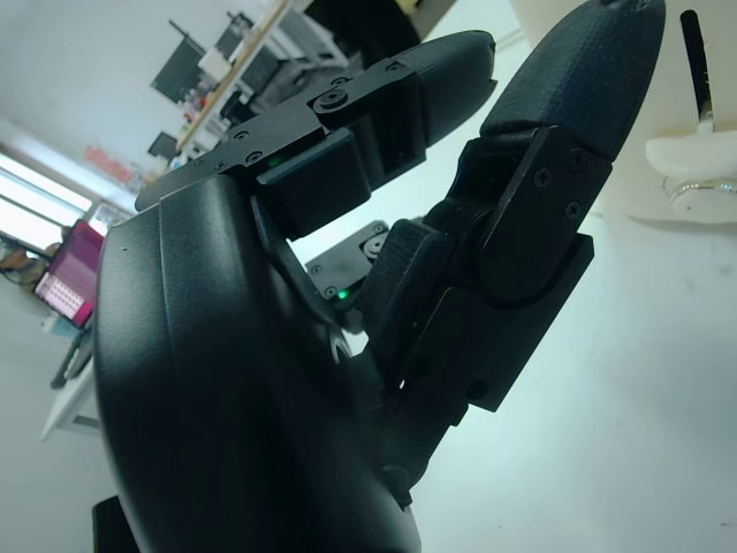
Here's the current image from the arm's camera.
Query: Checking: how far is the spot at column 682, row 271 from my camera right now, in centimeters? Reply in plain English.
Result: From the viewpoint of this photo, the spot at column 682, row 271 is 18.1 cm away.
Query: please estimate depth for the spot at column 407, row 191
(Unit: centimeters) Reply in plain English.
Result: The camera sees the spot at column 407, row 191 at a depth of 40.6 cm.
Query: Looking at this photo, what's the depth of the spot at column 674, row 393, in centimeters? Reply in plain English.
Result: The spot at column 674, row 393 lies at roughly 15.9 cm from the camera.
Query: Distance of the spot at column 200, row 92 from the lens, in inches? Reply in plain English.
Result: Looking through the camera, the spot at column 200, row 92 is about 109.8 in away.
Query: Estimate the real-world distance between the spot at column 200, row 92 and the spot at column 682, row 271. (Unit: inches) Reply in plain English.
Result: Going straight from the spot at column 200, row 92 to the spot at column 682, row 271 covers 130.5 in.
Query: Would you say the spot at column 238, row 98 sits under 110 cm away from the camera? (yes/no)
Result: No.
